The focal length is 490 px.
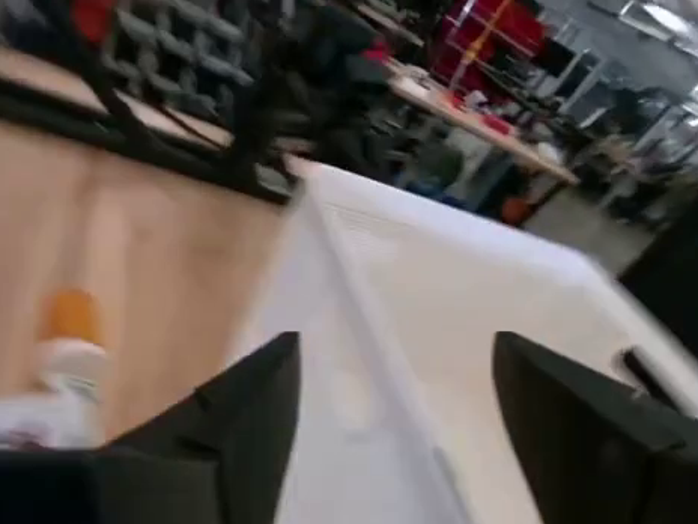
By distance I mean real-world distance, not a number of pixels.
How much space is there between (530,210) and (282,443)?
3.31 m

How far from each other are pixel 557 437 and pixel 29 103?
69.9 centimetres

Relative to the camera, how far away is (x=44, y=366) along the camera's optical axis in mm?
361

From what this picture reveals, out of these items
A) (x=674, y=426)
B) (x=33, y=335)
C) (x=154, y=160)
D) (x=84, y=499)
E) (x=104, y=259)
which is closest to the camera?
(x=84, y=499)

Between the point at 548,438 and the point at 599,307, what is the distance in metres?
0.48

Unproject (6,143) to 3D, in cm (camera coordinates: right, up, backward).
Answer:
(-38.2, 13.2, -53.8)

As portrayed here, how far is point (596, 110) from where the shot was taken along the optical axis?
390.8cm

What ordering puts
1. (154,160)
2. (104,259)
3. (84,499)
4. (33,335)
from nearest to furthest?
(84,499) < (33,335) < (104,259) < (154,160)

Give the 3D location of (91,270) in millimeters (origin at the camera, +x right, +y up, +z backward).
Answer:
(-244, -8, -457)

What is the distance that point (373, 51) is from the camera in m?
0.50

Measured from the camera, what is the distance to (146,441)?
0.06m

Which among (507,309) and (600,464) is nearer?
(600,464)

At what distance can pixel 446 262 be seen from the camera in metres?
0.43

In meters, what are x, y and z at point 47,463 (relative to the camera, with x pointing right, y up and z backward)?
(-0.022, -0.014, -0.035)

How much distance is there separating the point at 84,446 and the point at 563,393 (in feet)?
0.96

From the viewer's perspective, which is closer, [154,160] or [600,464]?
[600,464]

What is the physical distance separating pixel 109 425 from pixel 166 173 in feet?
1.25

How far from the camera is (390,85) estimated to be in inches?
19.51

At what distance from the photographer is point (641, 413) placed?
0.220ft

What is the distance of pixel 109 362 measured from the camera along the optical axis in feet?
1.28

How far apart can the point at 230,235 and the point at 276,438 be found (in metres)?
0.55

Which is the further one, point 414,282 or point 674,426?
point 414,282

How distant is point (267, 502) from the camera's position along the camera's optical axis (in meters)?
0.08
